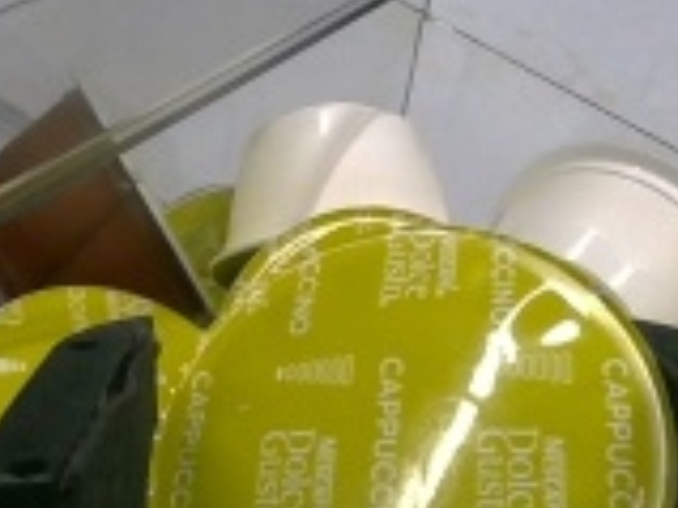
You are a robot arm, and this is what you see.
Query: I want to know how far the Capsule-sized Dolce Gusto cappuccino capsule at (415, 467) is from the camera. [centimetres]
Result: About 8.3 centimetres.
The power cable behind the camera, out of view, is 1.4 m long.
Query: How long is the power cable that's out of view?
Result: 1.4 m
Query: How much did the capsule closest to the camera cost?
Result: Can't tell from the photo
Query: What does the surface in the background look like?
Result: It is a pale, greyish-white surface with thin dark lines, like tiles.
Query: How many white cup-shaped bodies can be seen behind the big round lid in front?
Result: Two
